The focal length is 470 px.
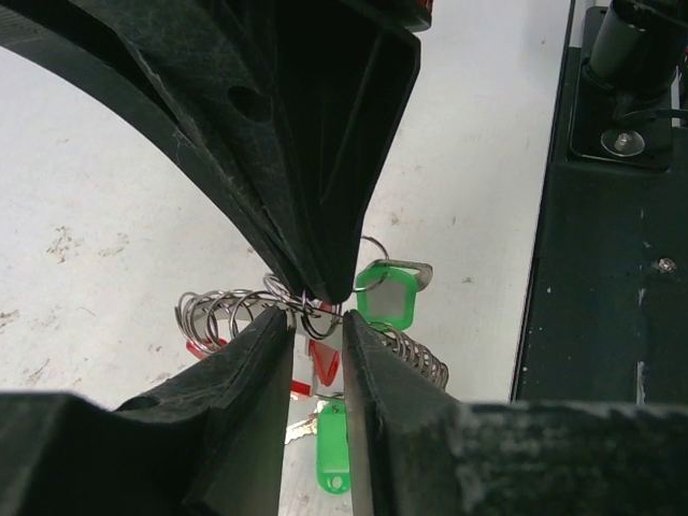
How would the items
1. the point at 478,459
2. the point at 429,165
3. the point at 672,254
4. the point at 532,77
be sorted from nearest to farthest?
the point at 478,459, the point at 672,254, the point at 429,165, the point at 532,77

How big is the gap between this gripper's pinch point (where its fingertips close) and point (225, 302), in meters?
0.029

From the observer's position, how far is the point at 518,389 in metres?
0.274

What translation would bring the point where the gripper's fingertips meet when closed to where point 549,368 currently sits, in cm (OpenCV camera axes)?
(13.2, 4.7, 13.0)

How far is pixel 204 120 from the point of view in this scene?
0.095 m

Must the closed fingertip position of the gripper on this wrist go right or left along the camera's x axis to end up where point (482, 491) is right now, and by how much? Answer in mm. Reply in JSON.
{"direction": "right", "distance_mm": 19}

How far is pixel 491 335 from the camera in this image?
0.961ft

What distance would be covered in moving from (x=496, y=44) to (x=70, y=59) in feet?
1.456

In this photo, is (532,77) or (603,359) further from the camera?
(532,77)

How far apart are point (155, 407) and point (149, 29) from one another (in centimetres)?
5.8

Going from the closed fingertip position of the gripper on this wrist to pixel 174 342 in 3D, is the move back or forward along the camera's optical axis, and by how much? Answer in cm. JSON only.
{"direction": "forward", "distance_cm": 16.1}

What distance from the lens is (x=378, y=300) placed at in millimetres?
159

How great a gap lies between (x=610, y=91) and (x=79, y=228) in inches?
17.51

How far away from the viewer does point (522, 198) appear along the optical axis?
348 mm

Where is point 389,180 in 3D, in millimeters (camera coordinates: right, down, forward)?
(36, -61, 369)

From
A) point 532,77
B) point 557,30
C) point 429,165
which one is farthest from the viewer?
point 557,30

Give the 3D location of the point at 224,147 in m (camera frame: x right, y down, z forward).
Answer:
(-0.026, -0.024, 0.102)

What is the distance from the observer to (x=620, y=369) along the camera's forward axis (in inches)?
10.79

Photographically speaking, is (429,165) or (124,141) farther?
(124,141)

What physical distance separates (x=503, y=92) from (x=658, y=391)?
266 millimetres

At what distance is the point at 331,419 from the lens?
0.874ft

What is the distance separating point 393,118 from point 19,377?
12.48 inches

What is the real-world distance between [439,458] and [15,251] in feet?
1.421

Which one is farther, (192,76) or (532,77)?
(532,77)

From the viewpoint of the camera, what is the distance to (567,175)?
35.4 centimetres

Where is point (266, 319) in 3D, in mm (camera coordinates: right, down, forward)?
(-22, 17, 128)

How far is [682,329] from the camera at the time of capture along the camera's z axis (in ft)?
0.929
